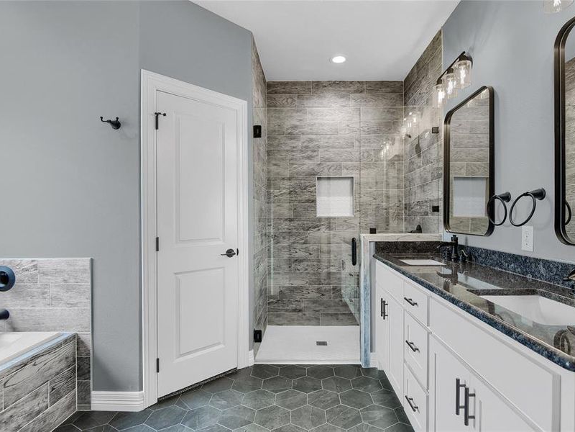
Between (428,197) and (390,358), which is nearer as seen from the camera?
(390,358)

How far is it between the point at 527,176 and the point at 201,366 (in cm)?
242

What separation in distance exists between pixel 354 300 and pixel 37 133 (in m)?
2.68

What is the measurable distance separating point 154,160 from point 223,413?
5.60 ft

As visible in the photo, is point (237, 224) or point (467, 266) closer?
point (467, 266)

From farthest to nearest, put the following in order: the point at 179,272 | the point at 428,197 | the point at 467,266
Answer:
the point at 428,197
the point at 179,272
the point at 467,266

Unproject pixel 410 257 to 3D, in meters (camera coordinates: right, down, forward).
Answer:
(0.95, 0.32, 2.34)

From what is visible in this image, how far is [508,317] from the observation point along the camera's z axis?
2.99 ft

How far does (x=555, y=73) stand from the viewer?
1.32m

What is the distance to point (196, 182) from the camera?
7.58 feet

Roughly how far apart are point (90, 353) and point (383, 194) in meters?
2.79

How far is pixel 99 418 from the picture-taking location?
6.47 feet

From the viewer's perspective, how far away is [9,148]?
6.76 ft

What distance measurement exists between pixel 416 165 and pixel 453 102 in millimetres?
751

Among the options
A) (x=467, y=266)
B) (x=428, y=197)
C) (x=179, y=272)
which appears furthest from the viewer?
(x=428, y=197)

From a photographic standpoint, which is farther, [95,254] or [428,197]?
[428,197]

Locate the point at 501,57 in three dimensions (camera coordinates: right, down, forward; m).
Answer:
(1.24, -0.92, 1.74)

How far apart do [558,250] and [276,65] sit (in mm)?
2886

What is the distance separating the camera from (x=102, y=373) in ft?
6.76

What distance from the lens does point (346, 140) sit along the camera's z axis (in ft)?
10.5

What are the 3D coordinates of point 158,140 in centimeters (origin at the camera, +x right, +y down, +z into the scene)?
(-87, -52, 213)

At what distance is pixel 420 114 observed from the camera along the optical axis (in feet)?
9.53

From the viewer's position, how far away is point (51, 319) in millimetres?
2052
